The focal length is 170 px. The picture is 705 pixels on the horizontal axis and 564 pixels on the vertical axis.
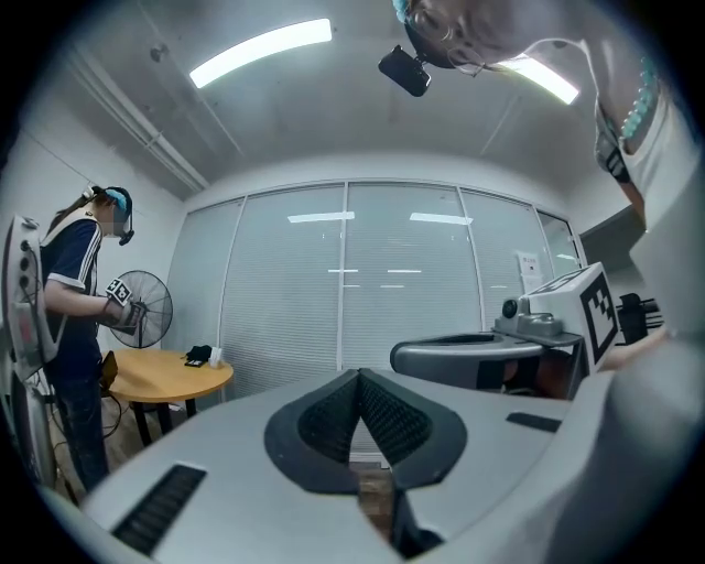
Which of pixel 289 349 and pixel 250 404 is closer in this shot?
pixel 250 404

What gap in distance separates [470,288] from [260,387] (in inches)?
72.06

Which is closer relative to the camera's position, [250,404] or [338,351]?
[250,404]

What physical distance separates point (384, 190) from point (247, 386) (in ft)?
6.790

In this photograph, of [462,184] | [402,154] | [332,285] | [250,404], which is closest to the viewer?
[250,404]

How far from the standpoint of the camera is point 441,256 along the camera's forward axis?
122.6cm

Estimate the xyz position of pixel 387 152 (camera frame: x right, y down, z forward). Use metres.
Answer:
(0.339, -1.419, 1.500)

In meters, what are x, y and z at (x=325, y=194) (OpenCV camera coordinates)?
(-0.280, -0.839, 1.426)

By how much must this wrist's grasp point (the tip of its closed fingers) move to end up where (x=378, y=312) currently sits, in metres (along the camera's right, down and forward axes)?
(0.154, 0.146, 1.055)

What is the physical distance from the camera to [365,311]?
46.14 inches

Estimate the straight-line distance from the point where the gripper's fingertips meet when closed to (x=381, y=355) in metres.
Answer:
1.097

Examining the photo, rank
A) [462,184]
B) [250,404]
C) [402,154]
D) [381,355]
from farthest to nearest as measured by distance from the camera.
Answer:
[402,154]
[462,184]
[381,355]
[250,404]

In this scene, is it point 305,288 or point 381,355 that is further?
point 305,288

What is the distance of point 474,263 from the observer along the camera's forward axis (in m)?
1.194

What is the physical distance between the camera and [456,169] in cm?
141.2

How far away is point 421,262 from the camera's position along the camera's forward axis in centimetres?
122.4

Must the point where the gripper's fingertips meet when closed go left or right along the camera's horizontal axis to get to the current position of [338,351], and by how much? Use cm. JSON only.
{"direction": "left", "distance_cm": 12.5}

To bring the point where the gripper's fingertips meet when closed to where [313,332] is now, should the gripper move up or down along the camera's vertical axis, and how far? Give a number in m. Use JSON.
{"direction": "down", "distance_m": 0.292}

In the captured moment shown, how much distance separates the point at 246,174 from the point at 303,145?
30.49 inches

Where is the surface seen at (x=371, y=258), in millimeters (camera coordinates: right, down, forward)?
(124, -199, 1255)

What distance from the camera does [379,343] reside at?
1118 millimetres

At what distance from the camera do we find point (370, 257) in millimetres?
1257

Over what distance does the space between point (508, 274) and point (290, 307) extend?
1.844 m

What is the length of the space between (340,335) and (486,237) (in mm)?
1491

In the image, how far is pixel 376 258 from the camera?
125.3 centimetres

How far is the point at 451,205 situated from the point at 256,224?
1.835 m

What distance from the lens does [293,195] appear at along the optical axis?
4.768 ft
